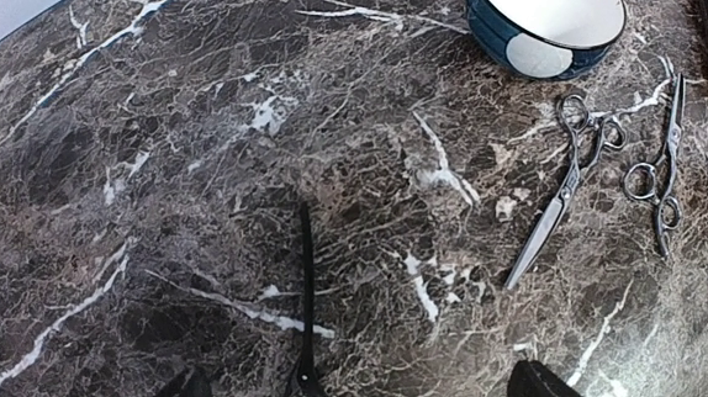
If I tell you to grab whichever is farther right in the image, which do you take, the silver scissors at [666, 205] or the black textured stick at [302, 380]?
the silver scissors
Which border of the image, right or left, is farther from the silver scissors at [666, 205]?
left
